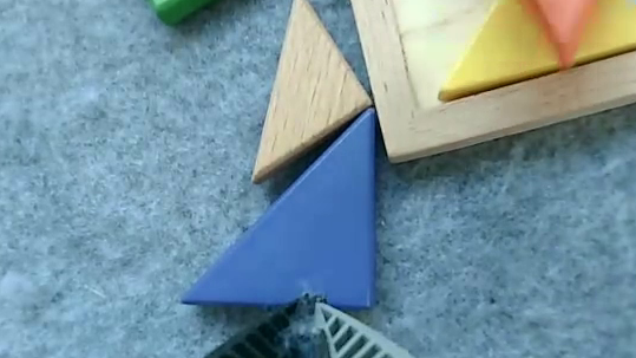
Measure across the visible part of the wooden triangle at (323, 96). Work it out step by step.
Physical span: about 2.3 cm
Edges: (273, 84), (368, 107)
Span in the image = sqrt((368 - 273)^2 + (107 - 84)^2) = 98 px
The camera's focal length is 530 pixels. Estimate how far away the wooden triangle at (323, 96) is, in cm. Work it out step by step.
Distance = focal length * physical span / span in the image = 530 * 2.3 / 98 = 12.4 cm
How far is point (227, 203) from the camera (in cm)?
13.6
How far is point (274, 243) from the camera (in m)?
0.123
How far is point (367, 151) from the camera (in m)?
0.123
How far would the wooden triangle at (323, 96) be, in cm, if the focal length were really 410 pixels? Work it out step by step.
Distance = focal length * physical span / span in the image = 410 * 2.3 / 98 = 9.6 cm
